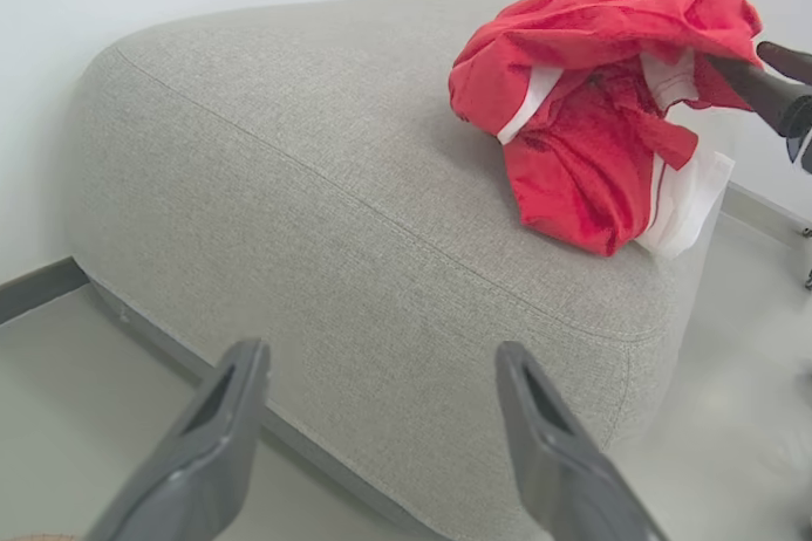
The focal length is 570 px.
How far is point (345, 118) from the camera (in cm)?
43.8
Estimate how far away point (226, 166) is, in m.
0.43
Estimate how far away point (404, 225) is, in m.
0.40
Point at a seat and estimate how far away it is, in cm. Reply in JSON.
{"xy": [302, 158], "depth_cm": 41.7}
